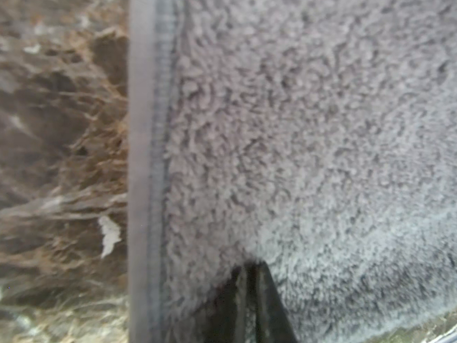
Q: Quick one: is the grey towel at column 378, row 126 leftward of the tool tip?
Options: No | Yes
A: No
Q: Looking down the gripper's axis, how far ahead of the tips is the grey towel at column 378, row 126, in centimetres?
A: 1.1 centimetres.
